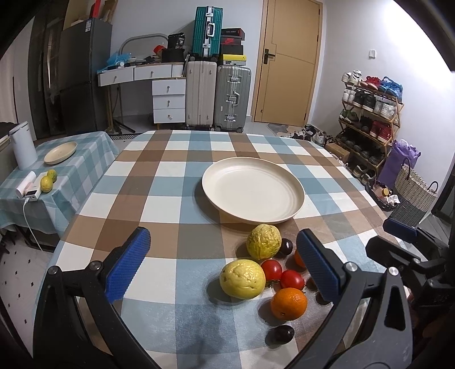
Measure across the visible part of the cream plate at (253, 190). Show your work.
Real size ≈ 19.7 cm
Edge pixels: (208, 167), (298, 211)
Size in the image = √((298 − 208)² + (211 − 167)²) = 100 px
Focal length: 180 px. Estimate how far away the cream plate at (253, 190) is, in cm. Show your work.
Depth = focal length × real size / size in the image = 180 × 19.7 / 100 = 35.5 cm
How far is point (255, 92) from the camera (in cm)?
221.2
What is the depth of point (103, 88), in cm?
154.2
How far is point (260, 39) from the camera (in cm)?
175.5
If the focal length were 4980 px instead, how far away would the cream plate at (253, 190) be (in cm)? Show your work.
Depth = focal length × real size / size in the image = 4980 × 19.7 / 100 = 981.1 cm
